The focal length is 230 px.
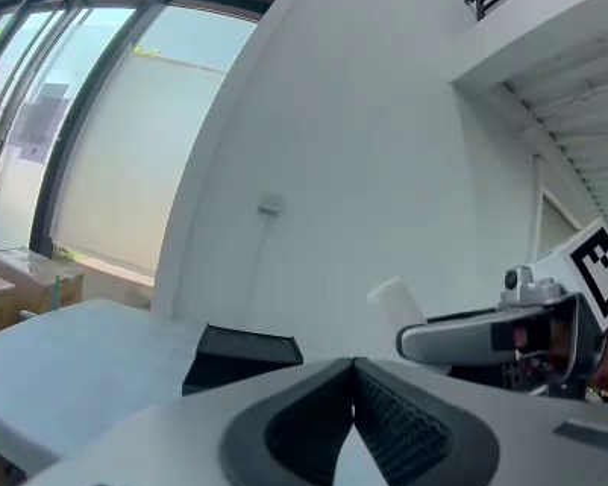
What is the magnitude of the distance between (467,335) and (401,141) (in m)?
1.215

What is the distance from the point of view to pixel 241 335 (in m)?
0.603

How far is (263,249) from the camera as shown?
38.12 inches

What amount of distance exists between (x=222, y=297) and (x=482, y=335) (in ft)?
3.134

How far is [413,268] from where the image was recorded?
1100 millimetres

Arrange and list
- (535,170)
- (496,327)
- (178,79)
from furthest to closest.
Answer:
1. (535,170)
2. (178,79)
3. (496,327)

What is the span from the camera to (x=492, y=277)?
1224 millimetres

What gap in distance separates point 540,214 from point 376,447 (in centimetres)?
233.5

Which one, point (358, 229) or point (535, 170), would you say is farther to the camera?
point (535, 170)

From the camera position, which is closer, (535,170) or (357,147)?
(357,147)

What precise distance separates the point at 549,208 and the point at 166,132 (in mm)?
3288

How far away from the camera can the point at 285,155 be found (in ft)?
3.230

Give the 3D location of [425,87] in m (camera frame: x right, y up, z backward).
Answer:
(0.708, 0.983, -1.129)

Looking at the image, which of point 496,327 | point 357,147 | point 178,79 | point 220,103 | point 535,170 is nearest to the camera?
point 496,327

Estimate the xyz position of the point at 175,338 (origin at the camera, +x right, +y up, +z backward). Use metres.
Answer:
(-0.390, -0.277, -0.627)

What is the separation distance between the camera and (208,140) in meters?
0.914

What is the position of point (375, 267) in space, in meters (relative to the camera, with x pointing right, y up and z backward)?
(0.341, -0.118, -1.059)

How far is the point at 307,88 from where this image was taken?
1.000 metres

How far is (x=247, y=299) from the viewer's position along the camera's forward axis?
95.4 cm

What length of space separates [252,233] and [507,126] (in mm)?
2055

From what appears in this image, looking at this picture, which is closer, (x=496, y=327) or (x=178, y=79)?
(x=496, y=327)

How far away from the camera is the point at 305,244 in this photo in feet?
3.282

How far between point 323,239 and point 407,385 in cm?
94.5
